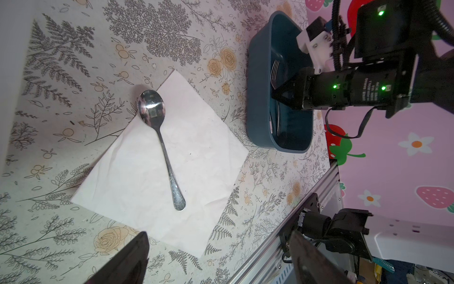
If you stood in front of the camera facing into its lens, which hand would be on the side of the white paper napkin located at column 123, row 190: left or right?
right
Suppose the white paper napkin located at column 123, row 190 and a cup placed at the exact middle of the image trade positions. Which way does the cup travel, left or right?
left
